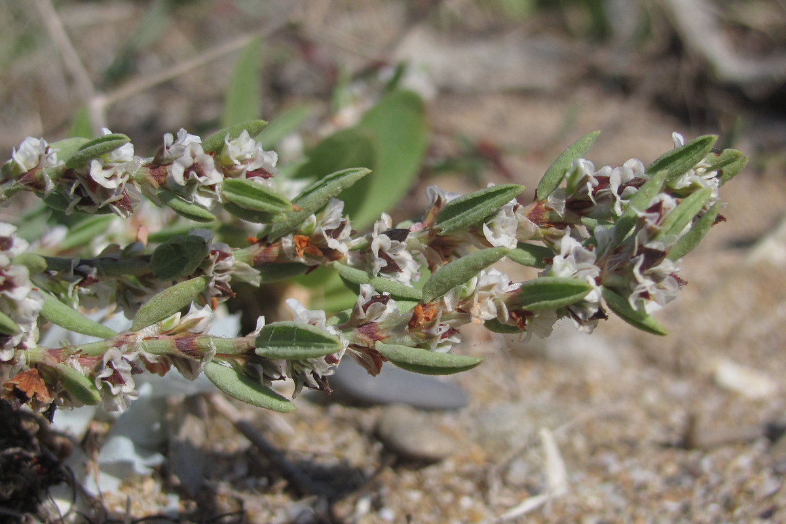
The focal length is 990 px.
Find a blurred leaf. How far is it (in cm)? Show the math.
Pixel: (390, 154)
Edges: (366, 224), (412, 93)
Size in pixels = √((412 − 366)² + (224 − 93)²) = 139 px
Actual size ≈ 2.9 cm
Distance from the camera = focal length × actual size ÷ size in pixels = 990 × 2.9 ÷ 139 = 20.7 cm
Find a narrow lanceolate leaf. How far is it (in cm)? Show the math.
Pixel: (426, 359)
Edges: (374, 348), (479, 363)
Size in pixels = √((479 − 374)² + (363 − 348)²) = 106 px
Actual size ≈ 1.3 cm
Distance from the camera = focal length × actual size ÷ size in pixels = 990 × 1.3 ÷ 106 = 12.1 cm
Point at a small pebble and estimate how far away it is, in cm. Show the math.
Pixel: (413, 434)
Edges: (380, 417), (450, 454)
Size in pixels = √((450 − 380)² + (454 − 417)²) = 79 px
Actual size ≈ 1.4 cm
Distance from the camera = focal length × actual size ÷ size in pixels = 990 × 1.4 ÷ 79 = 17.5 cm
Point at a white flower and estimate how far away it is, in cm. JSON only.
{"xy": [392, 255], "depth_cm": 13.4}
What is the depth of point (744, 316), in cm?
23.9
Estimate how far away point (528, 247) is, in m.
0.138
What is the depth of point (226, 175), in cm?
13.1
